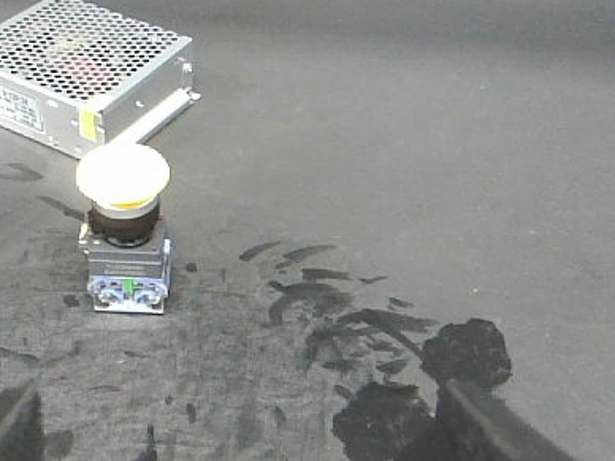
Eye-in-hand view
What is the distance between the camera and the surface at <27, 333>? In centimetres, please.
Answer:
34.7 centimetres
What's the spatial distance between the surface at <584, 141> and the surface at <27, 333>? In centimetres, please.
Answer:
35.2 centimetres
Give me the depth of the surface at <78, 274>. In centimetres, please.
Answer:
37.8 centimetres
